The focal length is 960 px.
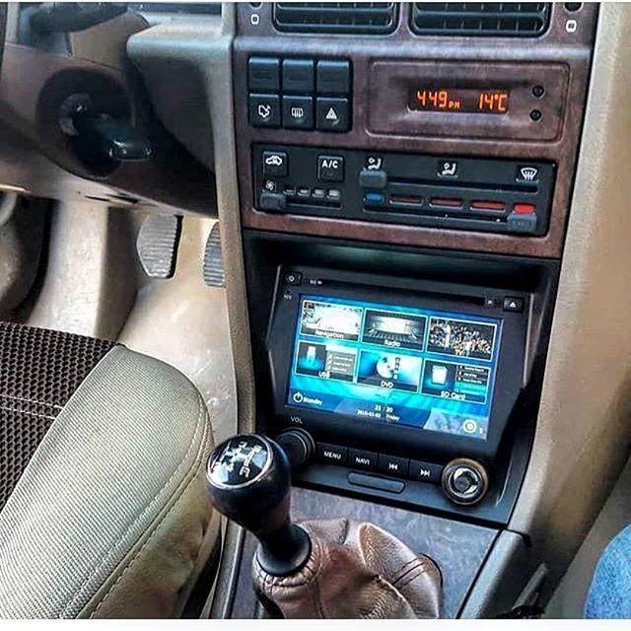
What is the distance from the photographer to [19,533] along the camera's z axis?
0.73 meters

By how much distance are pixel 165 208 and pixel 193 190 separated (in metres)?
0.11

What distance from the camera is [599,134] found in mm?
801

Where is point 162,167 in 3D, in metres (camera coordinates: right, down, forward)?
(-0.17, -0.17, 1.09)

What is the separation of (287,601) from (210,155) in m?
0.48

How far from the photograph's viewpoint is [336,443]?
1.01 meters

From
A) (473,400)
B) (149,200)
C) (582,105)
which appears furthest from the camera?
(149,200)

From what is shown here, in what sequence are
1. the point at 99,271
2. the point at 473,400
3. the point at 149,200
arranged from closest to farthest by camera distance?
the point at 473,400, the point at 149,200, the point at 99,271

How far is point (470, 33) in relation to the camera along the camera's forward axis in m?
0.82

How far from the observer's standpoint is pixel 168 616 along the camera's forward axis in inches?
31.7

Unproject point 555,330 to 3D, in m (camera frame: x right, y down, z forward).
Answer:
(0.22, 0.01, 0.89)

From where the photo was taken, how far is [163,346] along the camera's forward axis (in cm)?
151

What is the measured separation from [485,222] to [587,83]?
152 mm

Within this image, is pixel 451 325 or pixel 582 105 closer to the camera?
pixel 582 105

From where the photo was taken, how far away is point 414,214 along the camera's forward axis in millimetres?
898

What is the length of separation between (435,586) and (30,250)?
3.13ft

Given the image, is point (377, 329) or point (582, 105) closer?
point (582, 105)

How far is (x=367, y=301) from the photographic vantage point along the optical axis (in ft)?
3.22

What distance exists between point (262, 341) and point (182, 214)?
378mm

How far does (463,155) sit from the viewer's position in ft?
2.82

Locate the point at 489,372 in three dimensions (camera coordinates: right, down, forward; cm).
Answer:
(17, 6, 94)

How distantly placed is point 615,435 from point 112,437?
53 centimetres

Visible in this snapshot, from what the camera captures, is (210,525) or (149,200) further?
(149,200)
